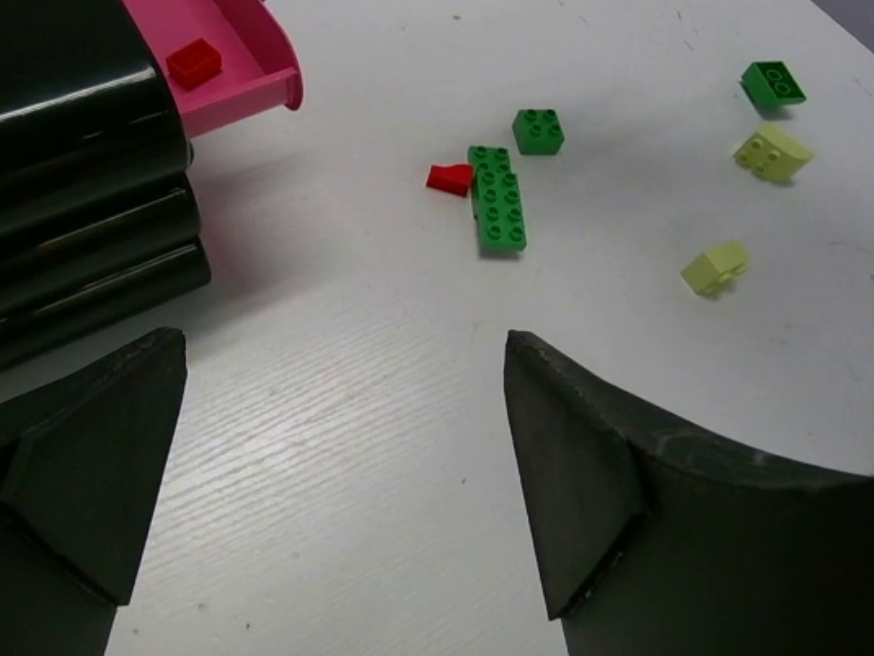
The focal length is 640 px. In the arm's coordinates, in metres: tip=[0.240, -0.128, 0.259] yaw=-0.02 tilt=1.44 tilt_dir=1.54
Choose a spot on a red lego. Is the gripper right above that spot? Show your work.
Red lego: at (194, 61)
Spot straight below the gripper: (296, 533)
Gap right in the picture ≈ -0.073 m
Gap up in the picture ≈ 0.208 m
Picture right, in the arm's axes = (cos(yaw), sin(yaw)) = (cos(-0.02), sin(-0.02)) = (1.000, -0.020)
Picture up, in the arm's axes = (-sin(yaw), cos(yaw)) = (0.020, 1.000)
Move = gap right × picture right + gap up × picture up = -0.073 × (1.000, -0.020) + 0.208 × (0.020, 1.000) = (-0.069, 0.209) m
Target = tip + move = (0.240, -0.128) + (-0.069, 0.209) = (0.171, 0.081) m
Length of the move = √((-0.069)² + 0.209²) = 0.220 m
Lined up (within 0.02 m)? 0.220 ≥ 0.02, so no
